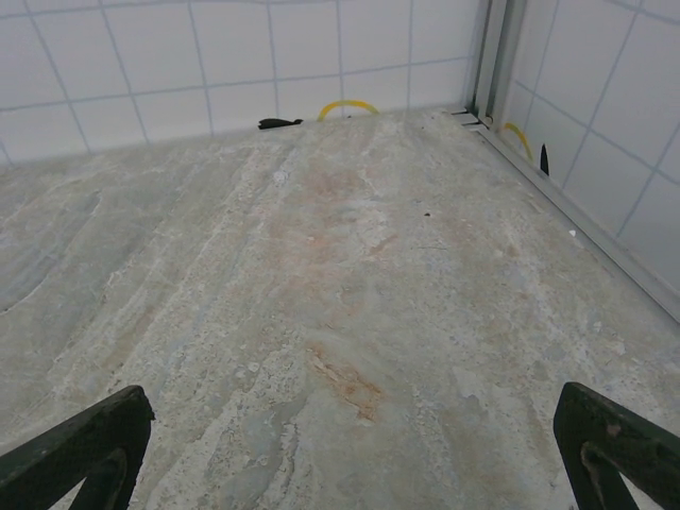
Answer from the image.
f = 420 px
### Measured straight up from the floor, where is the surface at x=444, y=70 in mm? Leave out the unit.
24

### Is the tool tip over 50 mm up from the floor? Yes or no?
Yes.

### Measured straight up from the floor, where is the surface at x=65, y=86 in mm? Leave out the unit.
51

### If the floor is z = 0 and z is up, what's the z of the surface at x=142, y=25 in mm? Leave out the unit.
97

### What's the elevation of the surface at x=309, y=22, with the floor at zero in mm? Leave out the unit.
86

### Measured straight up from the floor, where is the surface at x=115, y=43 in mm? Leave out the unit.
84

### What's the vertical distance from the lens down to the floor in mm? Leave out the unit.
191

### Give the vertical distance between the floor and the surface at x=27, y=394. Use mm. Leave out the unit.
0

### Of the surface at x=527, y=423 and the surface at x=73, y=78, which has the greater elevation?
surface at x=73, y=78

